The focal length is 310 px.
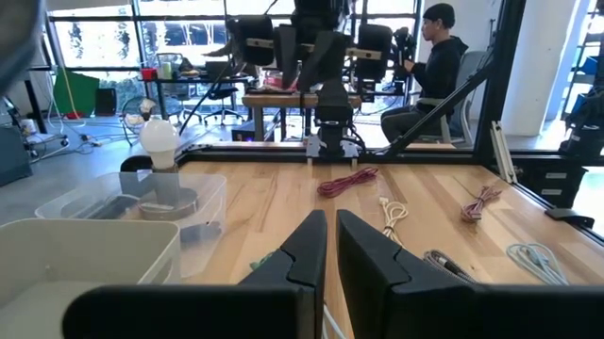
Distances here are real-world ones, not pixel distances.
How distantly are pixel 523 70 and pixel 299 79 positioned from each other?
4.105 metres

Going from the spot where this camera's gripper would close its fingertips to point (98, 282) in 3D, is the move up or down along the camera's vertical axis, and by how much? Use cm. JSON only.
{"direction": "down", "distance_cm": 10.3}

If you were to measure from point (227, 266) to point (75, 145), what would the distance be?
4.476 meters

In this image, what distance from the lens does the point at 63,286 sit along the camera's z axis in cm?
33.0

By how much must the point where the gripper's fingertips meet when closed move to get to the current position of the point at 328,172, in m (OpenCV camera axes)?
(0.046, -0.020, 0.582)

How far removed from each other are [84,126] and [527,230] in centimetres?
534.8

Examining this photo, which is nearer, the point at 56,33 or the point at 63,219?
the point at 63,219

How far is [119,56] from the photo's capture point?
4.318m

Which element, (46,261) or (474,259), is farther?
(474,259)

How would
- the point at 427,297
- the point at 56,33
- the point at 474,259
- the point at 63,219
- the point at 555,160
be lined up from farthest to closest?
the point at 56,33
the point at 555,160
the point at 474,259
the point at 63,219
the point at 427,297

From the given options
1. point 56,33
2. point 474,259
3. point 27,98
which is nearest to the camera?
point 474,259

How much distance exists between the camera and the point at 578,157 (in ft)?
2.319

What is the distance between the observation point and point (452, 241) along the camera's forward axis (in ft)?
1.416

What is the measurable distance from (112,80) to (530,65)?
17.922ft

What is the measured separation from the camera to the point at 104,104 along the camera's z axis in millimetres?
4557

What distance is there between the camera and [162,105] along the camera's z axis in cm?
398.9

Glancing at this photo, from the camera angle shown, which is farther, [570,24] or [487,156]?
[570,24]

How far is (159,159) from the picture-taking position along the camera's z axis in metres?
0.480

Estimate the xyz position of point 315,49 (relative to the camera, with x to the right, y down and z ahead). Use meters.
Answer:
(0.013, -0.137, 0.338)

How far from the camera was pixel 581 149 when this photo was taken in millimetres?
702

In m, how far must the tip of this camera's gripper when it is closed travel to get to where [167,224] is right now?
0.258

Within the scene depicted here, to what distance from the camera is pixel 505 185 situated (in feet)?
2.027

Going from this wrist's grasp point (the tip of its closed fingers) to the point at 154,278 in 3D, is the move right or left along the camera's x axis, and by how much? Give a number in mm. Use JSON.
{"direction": "left", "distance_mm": 135}

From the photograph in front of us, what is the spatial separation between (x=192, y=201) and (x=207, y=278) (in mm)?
191

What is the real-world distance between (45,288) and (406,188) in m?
0.564

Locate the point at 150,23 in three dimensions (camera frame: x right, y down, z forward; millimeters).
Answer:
(-2102, -2058, 4148)

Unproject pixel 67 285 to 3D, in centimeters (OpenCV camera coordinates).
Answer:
(-25.9, 12.4, 33.1)
